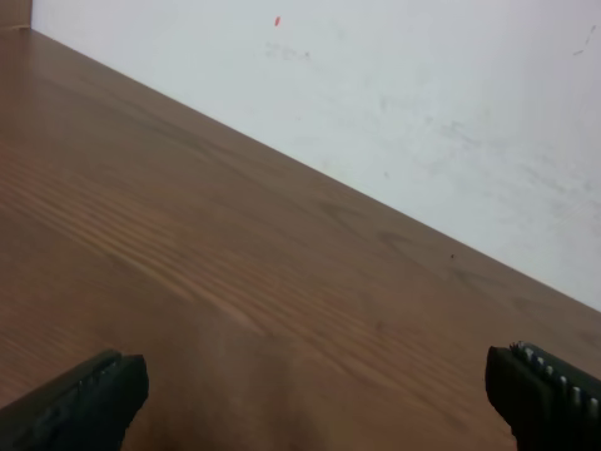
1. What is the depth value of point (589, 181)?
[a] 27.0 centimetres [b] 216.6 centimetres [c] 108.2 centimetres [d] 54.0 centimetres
d
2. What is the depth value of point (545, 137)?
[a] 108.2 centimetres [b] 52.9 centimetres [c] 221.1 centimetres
b
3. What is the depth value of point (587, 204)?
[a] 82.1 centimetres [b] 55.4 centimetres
b
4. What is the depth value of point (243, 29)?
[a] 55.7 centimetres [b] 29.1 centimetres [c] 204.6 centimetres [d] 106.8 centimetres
a
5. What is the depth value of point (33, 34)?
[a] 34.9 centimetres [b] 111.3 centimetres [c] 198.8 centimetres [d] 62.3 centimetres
d
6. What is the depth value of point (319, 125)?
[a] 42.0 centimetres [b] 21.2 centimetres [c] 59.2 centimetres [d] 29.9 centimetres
c
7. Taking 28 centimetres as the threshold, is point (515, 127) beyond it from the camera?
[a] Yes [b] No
a
